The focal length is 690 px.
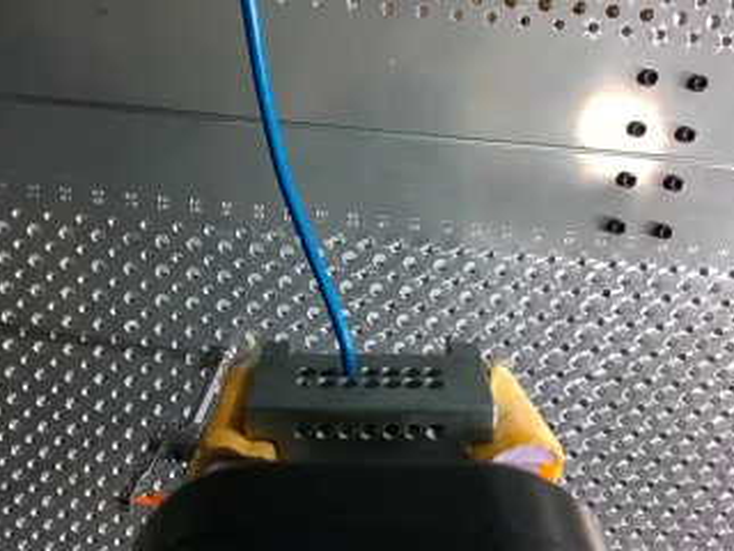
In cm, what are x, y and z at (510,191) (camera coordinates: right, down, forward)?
(9.0, -5.3, 43.7)

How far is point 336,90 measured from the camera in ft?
1.371

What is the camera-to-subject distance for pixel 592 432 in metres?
0.487

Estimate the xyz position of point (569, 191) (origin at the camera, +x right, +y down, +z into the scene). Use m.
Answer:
(0.128, -0.053, 0.438)

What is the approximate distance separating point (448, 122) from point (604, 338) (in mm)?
180

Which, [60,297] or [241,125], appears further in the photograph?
[60,297]

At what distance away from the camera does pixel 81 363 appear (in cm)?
46.5

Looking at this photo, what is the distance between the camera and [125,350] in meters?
0.463

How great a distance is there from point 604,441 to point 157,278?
32.9cm

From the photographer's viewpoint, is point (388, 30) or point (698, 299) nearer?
point (388, 30)

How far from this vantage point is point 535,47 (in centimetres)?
41.3

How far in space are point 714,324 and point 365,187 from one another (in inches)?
9.89

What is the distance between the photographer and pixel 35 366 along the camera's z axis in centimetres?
46.5

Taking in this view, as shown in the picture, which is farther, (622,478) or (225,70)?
(622,478)

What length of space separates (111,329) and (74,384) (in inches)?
1.96

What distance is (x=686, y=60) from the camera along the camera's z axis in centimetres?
41.7

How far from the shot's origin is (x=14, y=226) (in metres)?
0.438

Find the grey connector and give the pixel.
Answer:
(370, 398)
